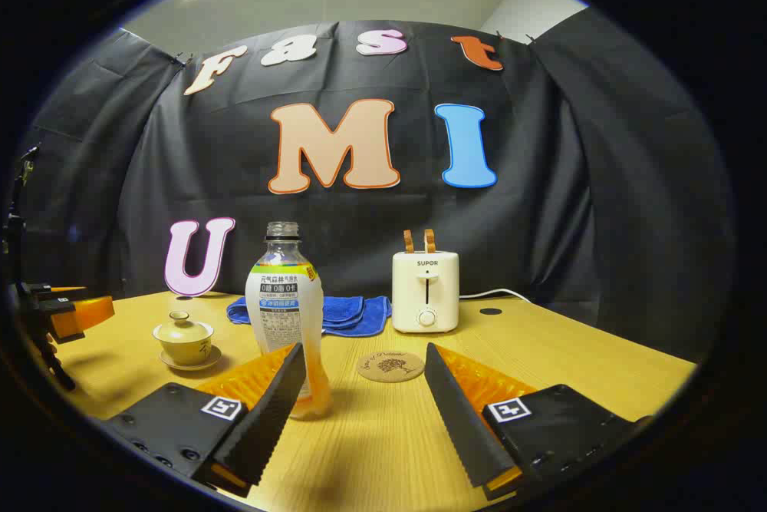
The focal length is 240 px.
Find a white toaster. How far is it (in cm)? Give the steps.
Location: (426, 291)
Endpoints: (392, 291), (459, 291)
Apparent size = 459 - 392 = 67 px
Real size ~ 12.6 cm
Depth = focal length * real size / apparent size = 240 * 12.6 / 67 = 45.1 cm
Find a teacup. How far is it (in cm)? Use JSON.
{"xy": [184, 337], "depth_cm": 21.8}
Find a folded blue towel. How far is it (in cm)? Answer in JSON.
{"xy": [347, 312], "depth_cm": 53.1}
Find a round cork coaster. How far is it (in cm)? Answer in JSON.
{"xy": [390, 366], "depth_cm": 31.2}
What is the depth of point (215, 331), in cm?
39.7
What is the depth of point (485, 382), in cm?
8.8
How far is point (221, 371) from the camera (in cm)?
25.0
